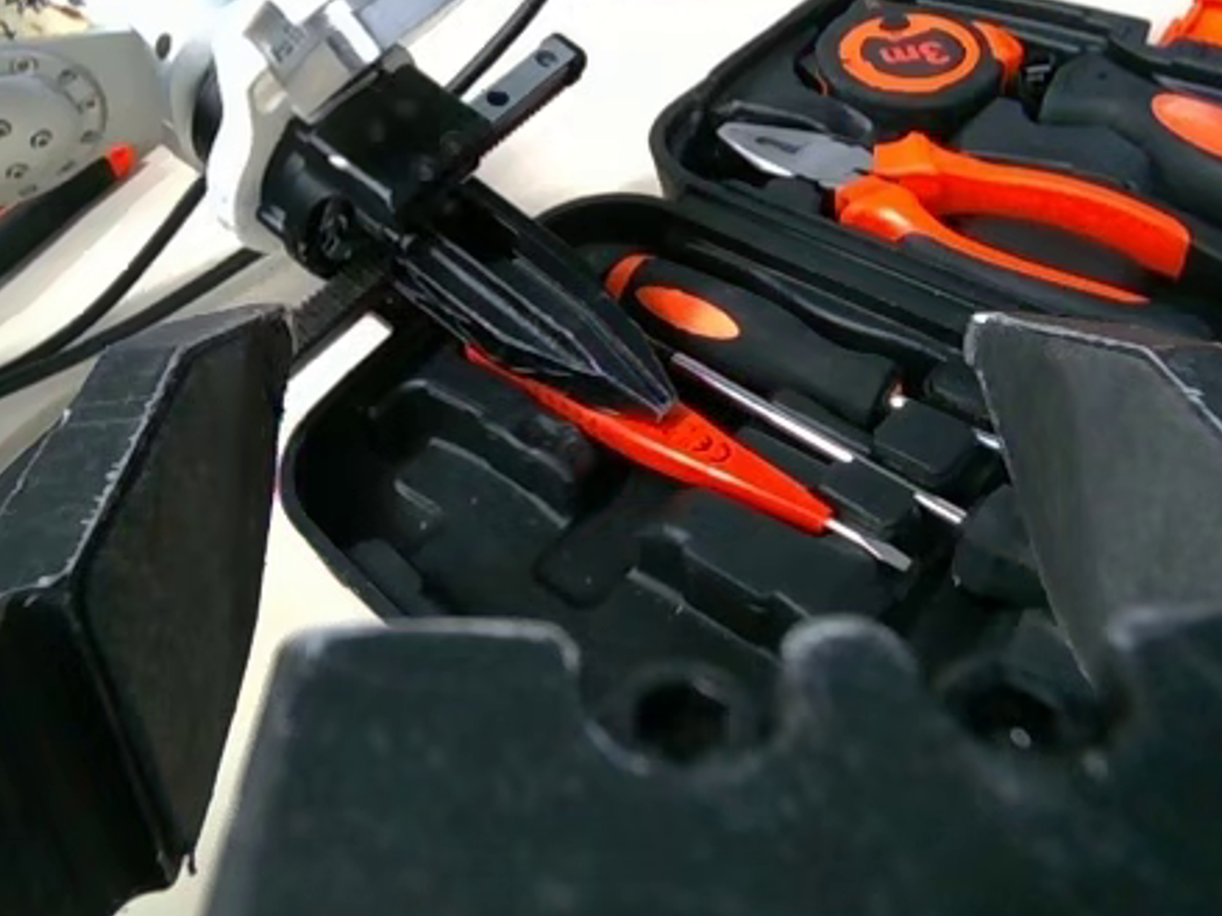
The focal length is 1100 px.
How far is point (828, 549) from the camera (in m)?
0.230
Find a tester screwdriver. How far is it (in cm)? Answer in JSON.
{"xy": [702, 452], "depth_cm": 24.7}
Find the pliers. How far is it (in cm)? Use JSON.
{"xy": [970, 185], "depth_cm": 29.4}
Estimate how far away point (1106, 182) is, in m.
0.286
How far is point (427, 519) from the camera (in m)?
0.262
